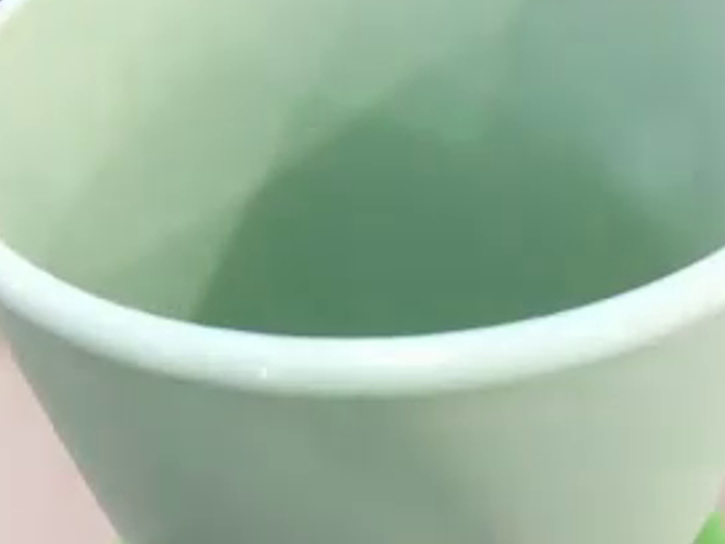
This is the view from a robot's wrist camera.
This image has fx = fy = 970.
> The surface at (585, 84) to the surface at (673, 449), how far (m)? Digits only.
0.058
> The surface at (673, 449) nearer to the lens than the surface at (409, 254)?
yep
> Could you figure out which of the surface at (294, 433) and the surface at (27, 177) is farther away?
surface at (27, 177)
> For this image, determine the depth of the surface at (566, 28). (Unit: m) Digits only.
0.111
